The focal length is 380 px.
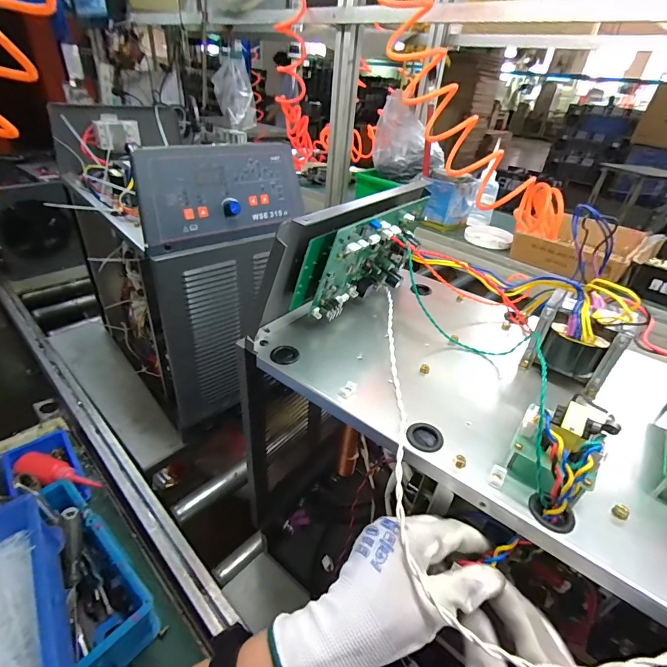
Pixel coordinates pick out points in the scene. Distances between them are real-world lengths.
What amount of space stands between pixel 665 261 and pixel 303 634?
87.0cm

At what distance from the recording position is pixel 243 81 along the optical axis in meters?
1.544

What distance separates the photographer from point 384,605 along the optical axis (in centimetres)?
24.0

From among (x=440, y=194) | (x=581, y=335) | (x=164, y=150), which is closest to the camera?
(x=581, y=335)

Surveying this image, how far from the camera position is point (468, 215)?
34.36 inches

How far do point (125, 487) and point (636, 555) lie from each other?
78.1 centimetres

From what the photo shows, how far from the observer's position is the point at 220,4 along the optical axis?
87.6 cm

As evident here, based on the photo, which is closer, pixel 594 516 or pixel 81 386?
pixel 594 516

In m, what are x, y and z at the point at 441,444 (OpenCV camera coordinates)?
(0.088, 0.091, 0.312)

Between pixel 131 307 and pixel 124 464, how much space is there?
0.359 meters

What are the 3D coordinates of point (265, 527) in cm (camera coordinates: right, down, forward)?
(-11.5, 32.7, 64.4)

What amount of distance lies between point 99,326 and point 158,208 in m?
0.728

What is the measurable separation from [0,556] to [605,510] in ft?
2.209

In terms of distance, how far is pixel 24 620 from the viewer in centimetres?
42.8

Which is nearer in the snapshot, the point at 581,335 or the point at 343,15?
the point at 581,335

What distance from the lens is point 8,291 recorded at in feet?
4.218

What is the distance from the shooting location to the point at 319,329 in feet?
1.494

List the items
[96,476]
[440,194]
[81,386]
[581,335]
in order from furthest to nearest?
[81,386], [440,194], [96,476], [581,335]

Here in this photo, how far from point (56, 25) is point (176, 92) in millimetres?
593

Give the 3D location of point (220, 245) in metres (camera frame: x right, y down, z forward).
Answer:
(-0.186, -0.146, 0.629)

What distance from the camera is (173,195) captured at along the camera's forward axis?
0.555 metres

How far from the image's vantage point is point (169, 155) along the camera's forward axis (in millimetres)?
539

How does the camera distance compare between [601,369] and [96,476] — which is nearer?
[601,369]
